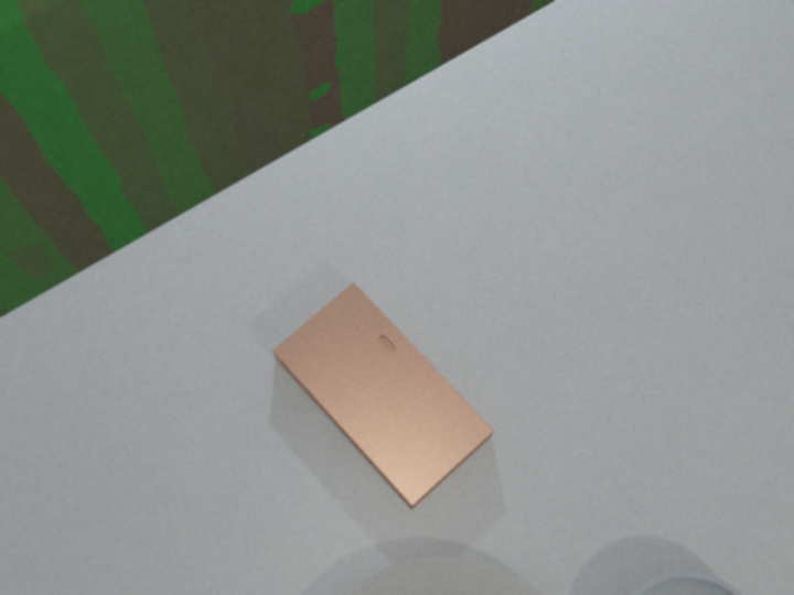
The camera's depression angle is 72°.
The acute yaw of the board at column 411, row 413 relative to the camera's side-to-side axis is 48°.
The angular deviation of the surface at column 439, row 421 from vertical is 90°.
